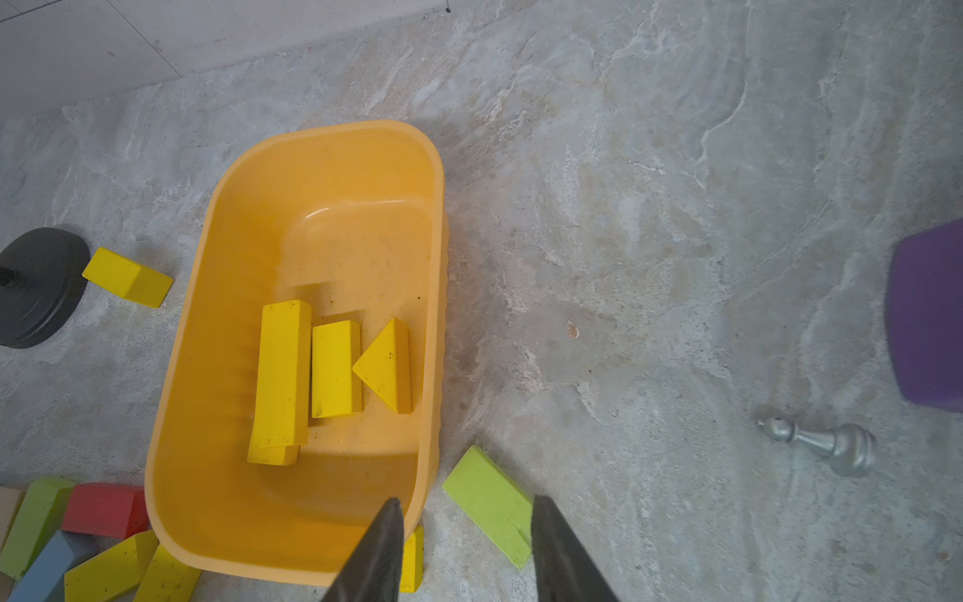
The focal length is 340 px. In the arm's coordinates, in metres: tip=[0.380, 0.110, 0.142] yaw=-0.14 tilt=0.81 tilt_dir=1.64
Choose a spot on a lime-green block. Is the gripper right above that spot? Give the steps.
Lime-green block: at (486, 494)
Going straight down, the gripper lands at: (510, 474)
Gap right in the picture ≈ -0.014 m
Gap up in the picture ≈ -0.010 m
Picture right, in the arm's axes = (cos(yaw), sin(yaw)) = (cos(-0.14), sin(-0.14)) = (0.990, -0.140)
Picture up, in the arm's axes = (-sin(yaw), cos(yaw)) = (0.140, 0.990)
Move = gap right × picture right + gap up × picture up = -0.014 × (0.990, -0.140) + (-0.010) × (0.140, 0.990) = (-0.015, -0.008) m
New position = tip + move = (0.380, 0.110) + (-0.015, -0.008) = (0.365, 0.102) m
Length of the move = √((-0.015)² + (-0.008)²) = 0.017 m
Lined up (within 0.02 m)? 0.017 < 0.02, so yes
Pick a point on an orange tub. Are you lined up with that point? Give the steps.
Orange tub: at (326, 227)
Going straight down, the gripper lands at: (510, 474)
Gap right in the picture ≈ -0.148 m
Gap up in the picture ≈ 0.175 m
Picture right, in the arm's axes = (cos(yaw), sin(yaw)) = (cos(-0.14), sin(-0.14)) = (0.990, -0.140)
Picture up, in the arm's axes = (-sin(yaw), cos(yaw)) = (0.140, 0.990)
Move = gap right × picture right + gap up × picture up = -0.148 × (0.990, -0.140) + 0.175 × (0.140, 0.990) = (-0.122, 0.194) m
New position = tip + move = (0.380, 0.110) + (-0.122, 0.194) = (0.258, 0.304) m
Length of the move = √((-0.122)² + 0.194²) = 0.229 m
Lined up (within 0.02 m)? 0.229 ≥ 0.02, so no
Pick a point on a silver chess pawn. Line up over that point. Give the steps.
Silver chess pawn: at (847, 444)
Going straight down, the gripper lands at: (510, 474)
Gap right in the picture ≈ 0.168 m
Gap up in the picture ≈ 0.019 m
Picture right, in the arm's axes = (cos(yaw), sin(yaw)) = (cos(-0.14), sin(-0.14)) = (0.990, -0.140)
Picture up, in the arm's axes = (-sin(yaw), cos(yaw)) = (0.140, 0.990)
Move = gap right × picture right + gap up × picture up = 0.168 × (0.990, -0.140) + 0.019 × (0.140, 0.990) = (0.169, -0.005) m
New position = tip + move = (0.380, 0.110) + (0.169, -0.005) = (0.549, 0.105) m
Length of the move = √(0.169² + (-0.005)²) = 0.169 m
Lined up already (within 0.02 m)? 0.169 ≥ 0.02, so no
